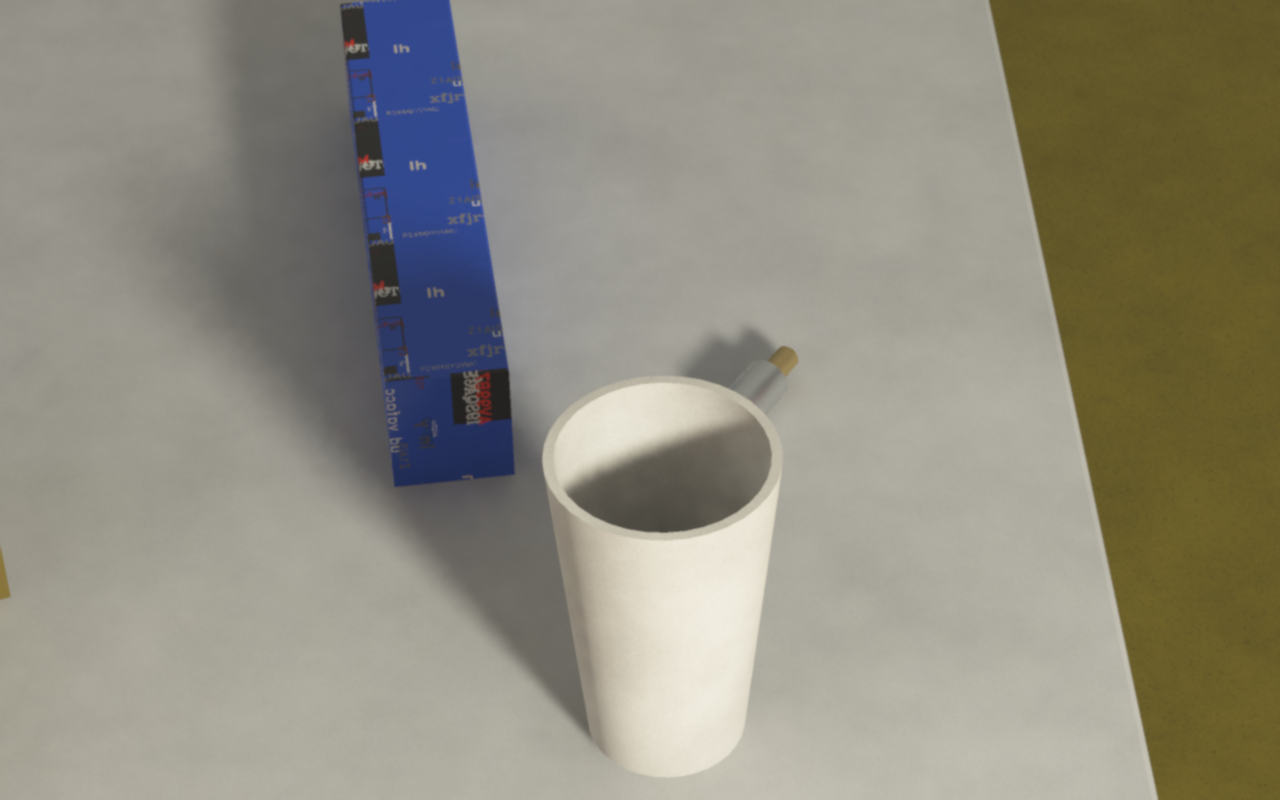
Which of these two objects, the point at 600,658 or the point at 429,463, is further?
the point at 429,463

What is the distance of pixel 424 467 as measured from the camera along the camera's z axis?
1092 millimetres

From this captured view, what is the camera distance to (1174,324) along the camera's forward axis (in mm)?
2413

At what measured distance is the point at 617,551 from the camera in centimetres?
93.3

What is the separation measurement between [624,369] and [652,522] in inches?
5.60

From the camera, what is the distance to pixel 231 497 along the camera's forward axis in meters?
1.094

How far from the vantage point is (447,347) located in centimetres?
107.6

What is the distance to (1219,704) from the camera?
214.7 cm

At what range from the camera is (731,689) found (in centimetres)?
98.7

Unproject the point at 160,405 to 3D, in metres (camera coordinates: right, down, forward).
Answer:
(-0.157, 0.002, 1.127)

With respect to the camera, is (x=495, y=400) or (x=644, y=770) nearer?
(x=644, y=770)

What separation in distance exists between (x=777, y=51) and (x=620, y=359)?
178 mm

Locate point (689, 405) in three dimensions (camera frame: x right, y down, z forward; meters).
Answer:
(0.014, 0.002, 0.976)

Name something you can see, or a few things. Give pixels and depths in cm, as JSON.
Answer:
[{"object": "box", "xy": [426, 245], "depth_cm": 111.3}]

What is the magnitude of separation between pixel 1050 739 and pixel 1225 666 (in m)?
1.186

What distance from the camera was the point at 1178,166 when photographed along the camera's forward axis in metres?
2.543

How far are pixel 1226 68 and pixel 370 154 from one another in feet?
5.199

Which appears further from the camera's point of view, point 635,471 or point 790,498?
point 790,498
